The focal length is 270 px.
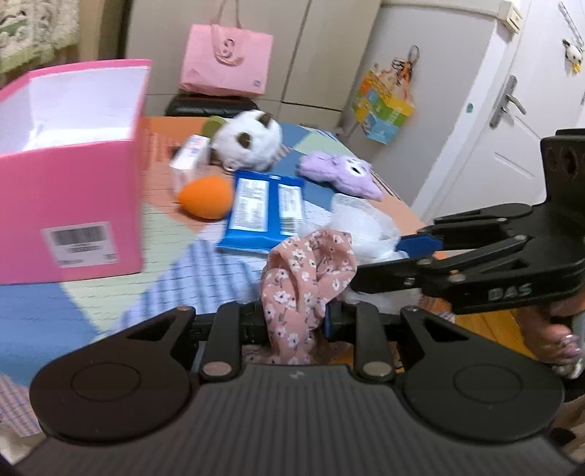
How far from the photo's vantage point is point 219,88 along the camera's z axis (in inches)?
33.97

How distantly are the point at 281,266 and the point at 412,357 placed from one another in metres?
0.068

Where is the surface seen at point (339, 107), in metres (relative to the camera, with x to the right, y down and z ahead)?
(0.222, -0.602, 1.285)

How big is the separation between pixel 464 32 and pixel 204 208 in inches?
38.83

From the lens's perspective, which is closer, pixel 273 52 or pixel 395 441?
pixel 395 441

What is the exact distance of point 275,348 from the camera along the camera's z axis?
0.099 metres

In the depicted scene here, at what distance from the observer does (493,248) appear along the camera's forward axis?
120 mm

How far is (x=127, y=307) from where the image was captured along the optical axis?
0.159 m

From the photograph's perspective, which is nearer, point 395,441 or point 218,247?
point 395,441

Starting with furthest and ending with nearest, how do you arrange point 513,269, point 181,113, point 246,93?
point 246,93, point 181,113, point 513,269

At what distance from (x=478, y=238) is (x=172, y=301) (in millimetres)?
230

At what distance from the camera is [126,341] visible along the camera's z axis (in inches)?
2.53

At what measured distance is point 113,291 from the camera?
0.164 m

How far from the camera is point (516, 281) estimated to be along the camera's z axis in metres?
0.094

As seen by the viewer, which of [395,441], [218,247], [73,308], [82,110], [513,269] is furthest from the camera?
[82,110]

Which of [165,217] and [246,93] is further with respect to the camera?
[246,93]

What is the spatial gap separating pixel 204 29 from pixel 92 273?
97.3cm

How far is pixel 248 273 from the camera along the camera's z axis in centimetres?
21.7

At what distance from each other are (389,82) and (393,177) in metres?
0.375

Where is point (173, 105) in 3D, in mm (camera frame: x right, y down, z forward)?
(-428, -422, 825)

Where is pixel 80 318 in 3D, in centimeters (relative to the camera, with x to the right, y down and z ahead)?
(-14.9, 6.4, 13.7)

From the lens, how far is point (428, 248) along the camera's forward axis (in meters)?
0.186

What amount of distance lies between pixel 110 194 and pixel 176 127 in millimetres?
301
